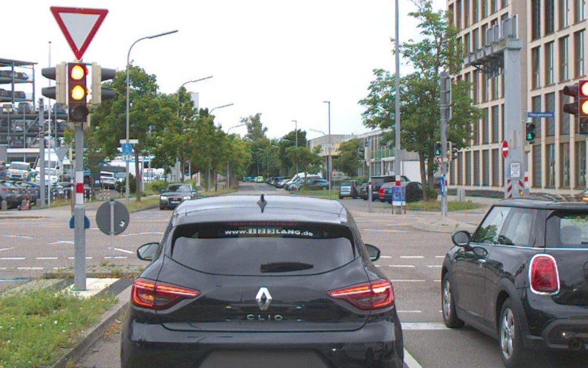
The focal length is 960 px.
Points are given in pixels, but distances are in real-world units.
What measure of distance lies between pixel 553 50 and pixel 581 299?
6348cm

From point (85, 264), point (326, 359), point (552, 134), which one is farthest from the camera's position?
point (552, 134)

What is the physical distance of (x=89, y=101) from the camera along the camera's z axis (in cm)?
6606

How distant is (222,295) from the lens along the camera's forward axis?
5308 mm

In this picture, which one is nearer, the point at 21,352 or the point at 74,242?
the point at 21,352

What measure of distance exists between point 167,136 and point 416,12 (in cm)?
2029

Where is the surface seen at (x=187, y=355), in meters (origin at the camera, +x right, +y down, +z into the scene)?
(-0.59, 0.90, 5.26)

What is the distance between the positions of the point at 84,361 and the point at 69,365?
0.44 metres

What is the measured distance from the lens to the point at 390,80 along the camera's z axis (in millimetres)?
57367

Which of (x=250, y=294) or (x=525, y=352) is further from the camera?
(x=525, y=352)

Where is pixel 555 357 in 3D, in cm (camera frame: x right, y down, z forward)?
(237, 149, 868)

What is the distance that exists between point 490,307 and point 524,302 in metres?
0.28

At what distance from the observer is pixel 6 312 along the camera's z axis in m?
10.5

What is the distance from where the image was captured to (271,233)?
17.7 feet

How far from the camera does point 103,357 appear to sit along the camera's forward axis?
844 cm

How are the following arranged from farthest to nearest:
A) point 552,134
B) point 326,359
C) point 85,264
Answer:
point 552,134 > point 85,264 > point 326,359

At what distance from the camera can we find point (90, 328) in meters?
9.37

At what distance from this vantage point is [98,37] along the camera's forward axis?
1371cm

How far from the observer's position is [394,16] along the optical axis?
4639cm

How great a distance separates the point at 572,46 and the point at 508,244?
59.7 metres

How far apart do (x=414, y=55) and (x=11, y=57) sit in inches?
1918

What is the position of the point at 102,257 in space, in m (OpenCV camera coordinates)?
(-4.01, 1.46, 19.95)

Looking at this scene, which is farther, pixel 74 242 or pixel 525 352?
pixel 74 242
